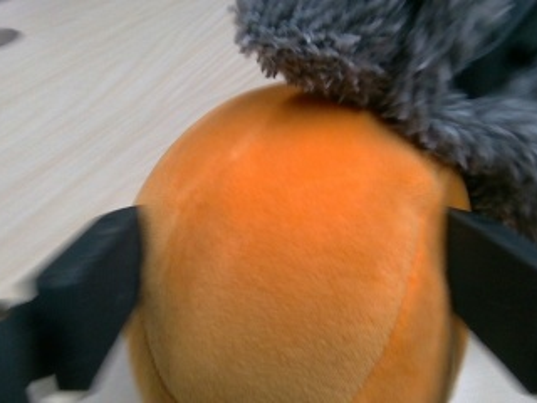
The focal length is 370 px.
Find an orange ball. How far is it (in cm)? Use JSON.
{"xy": [287, 252], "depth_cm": 7.5}
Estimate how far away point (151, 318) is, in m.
0.083
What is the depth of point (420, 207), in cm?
7.9
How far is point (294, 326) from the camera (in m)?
0.072
